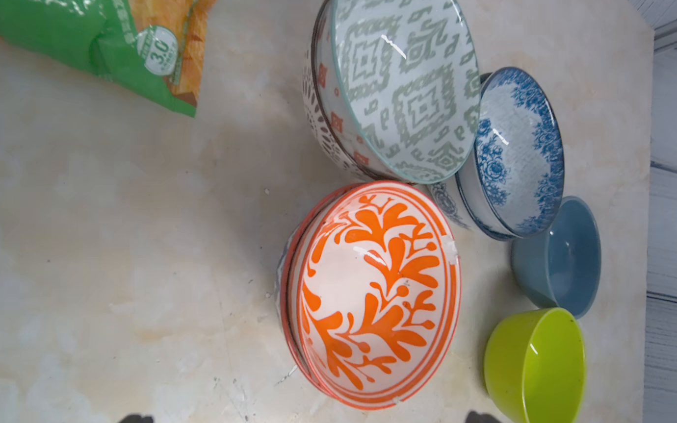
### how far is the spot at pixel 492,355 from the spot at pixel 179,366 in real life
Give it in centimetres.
about 27.8 centimetres

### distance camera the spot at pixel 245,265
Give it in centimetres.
about 20.2 centimetres

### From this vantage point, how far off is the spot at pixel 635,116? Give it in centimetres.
about 61.2 centimetres

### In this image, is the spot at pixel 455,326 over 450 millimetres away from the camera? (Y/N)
N

